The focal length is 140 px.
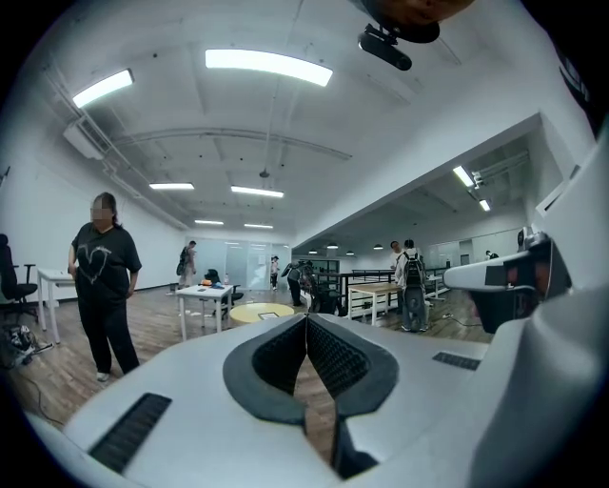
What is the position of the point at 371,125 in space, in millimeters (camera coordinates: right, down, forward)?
(1194, -2151, 2034)

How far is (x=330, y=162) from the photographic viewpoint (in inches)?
130.08

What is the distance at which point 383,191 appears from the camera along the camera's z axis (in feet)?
6.519

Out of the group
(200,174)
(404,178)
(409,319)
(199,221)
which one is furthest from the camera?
(199,221)

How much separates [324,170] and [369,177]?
1.714 m

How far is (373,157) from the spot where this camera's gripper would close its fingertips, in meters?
2.841

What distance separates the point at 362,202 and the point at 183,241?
24.455 feet

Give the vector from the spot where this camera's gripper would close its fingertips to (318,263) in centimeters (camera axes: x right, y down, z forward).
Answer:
(62.1, 90.1, 690.2)

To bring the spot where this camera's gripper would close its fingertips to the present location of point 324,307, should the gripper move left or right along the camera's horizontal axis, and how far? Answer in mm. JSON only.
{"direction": "right", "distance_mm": 273}

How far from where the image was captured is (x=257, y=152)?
2949mm

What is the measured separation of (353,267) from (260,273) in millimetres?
4724

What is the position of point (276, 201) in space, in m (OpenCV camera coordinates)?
(-1.187, -1.741, 5.691)

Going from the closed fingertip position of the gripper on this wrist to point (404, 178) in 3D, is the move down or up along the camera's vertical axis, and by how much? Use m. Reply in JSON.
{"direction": "up", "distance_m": 0.929}

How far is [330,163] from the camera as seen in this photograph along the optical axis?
334.0cm

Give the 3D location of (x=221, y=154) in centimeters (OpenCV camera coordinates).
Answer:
(-206.4, -219.0, 290.7)

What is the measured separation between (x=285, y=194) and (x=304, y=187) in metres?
0.882

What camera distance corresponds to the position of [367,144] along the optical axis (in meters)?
2.268

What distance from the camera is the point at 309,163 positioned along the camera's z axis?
338.9 centimetres

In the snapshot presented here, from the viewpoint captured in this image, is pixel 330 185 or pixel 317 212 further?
pixel 317 212

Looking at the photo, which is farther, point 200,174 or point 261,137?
point 200,174

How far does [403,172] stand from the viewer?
162.0 cm

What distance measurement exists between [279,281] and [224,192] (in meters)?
4.487

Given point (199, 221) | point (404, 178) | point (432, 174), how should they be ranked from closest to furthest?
point (432, 174)
point (404, 178)
point (199, 221)

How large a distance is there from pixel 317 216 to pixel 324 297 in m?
2.850

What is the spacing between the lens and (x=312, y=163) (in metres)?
3.385

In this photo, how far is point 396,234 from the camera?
675.6 centimetres

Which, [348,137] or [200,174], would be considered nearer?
[348,137]
